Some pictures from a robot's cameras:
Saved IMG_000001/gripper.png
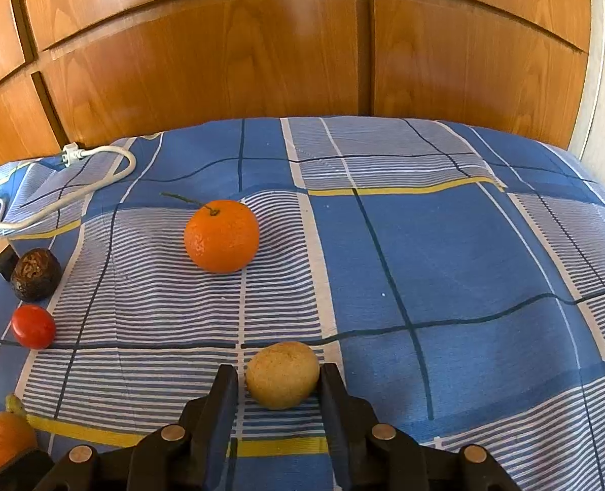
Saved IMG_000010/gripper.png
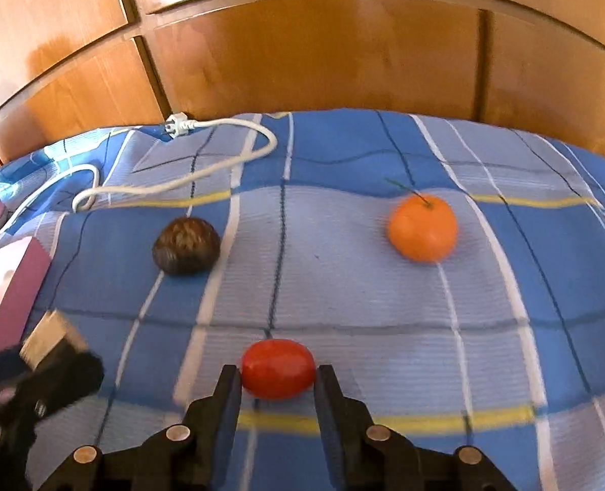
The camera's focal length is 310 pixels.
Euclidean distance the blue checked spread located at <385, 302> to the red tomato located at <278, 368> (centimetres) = 6.9
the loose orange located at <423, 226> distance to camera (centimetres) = 15.6
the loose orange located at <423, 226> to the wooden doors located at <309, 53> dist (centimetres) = 25.5
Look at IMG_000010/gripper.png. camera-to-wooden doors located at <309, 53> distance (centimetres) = 30.1
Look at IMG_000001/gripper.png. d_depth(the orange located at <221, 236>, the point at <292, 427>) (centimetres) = 4.6
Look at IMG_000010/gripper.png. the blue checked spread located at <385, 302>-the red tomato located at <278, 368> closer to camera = red tomato
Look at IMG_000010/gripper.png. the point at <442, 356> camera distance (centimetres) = 12.8
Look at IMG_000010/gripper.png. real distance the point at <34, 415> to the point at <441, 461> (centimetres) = 12.8
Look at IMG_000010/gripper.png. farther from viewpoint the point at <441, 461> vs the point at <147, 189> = point at <147, 189>
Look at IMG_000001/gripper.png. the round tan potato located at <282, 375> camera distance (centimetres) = 10.2
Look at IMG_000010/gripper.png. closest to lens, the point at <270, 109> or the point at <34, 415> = point at <34, 415>
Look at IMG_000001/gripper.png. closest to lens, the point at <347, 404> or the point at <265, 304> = point at <347, 404>
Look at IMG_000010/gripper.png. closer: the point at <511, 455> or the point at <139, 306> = point at <511, 455>
